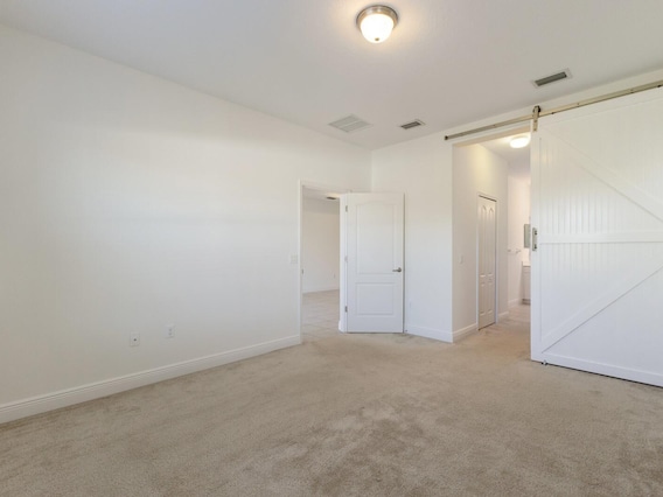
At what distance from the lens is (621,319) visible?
3.00 metres

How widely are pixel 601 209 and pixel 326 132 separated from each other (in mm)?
3355

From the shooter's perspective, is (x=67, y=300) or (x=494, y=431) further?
(x=67, y=300)

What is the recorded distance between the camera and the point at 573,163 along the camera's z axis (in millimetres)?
3266

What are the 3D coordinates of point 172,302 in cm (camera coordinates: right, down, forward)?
(-157, 54, 328)

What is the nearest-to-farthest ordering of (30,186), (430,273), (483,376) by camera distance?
1. (30,186)
2. (483,376)
3. (430,273)

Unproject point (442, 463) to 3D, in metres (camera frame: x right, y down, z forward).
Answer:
(0.65, 1.25, 1.85)

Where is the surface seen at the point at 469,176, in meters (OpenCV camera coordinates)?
(2.07, -1.07, 4.74)

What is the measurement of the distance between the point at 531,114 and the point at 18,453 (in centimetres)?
525

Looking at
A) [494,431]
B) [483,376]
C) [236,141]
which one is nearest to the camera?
[494,431]

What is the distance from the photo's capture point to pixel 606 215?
10.1ft

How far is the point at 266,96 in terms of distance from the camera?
353 cm

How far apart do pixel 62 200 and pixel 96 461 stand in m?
1.96

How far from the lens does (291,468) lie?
186cm

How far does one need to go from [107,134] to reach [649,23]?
4.37 meters

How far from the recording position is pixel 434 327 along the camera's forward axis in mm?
4516

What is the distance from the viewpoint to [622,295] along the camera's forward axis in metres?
2.98

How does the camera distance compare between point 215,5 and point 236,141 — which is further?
point 236,141

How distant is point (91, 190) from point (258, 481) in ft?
8.61

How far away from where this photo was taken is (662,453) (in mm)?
1879

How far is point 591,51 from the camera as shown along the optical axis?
102 inches

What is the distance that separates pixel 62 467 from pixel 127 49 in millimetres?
3040

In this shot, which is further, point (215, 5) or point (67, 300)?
point (67, 300)
